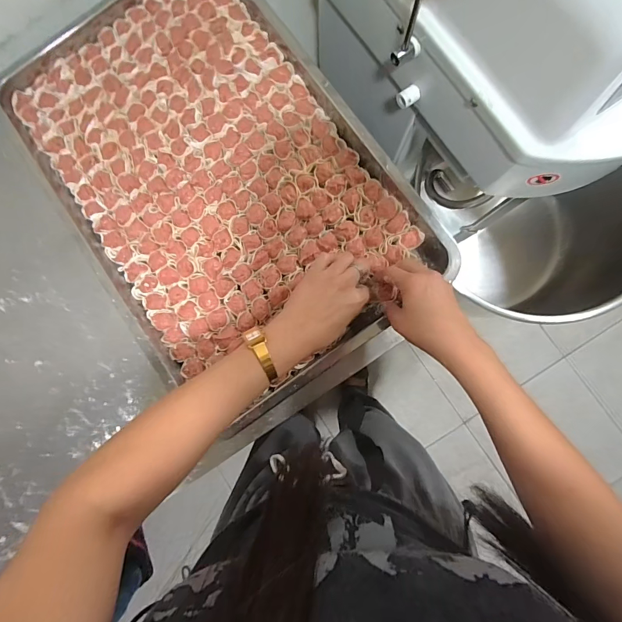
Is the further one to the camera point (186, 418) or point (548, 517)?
point (548, 517)

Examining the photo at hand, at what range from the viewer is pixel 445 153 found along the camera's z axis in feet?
1.828

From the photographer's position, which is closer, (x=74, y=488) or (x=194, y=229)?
(x=74, y=488)

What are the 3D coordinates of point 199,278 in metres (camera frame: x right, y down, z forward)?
(-0.148, -0.043, 0.465)

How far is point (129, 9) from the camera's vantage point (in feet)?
1.558

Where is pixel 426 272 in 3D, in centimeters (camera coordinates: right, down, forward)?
(11.8, -4.0, 37.6)

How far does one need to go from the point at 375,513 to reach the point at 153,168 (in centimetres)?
48.1

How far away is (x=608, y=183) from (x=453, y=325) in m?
0.732

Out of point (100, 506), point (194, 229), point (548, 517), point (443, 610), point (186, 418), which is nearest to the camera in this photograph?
point (443, 610)

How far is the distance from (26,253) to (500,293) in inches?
39.36

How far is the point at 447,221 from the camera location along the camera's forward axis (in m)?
0.949

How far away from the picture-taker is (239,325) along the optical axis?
460 millimetres

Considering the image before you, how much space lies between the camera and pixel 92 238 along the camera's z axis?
0.467 meters

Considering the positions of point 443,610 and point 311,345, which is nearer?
point 443,610

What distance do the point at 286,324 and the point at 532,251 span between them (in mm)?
924

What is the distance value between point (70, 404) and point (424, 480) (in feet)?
1.612

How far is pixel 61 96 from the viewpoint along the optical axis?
470mm

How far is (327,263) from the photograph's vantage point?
1.316ft

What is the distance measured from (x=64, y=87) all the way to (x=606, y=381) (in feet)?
5.278

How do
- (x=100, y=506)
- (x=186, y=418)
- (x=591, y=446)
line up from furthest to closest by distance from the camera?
(x=591, y=446) → (x=186, y=418) → (x=100, y=506)

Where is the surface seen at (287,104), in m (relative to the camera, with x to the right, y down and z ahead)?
(-0.033, -0.276, 0.468)

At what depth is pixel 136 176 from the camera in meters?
0.470

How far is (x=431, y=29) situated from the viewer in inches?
16.57
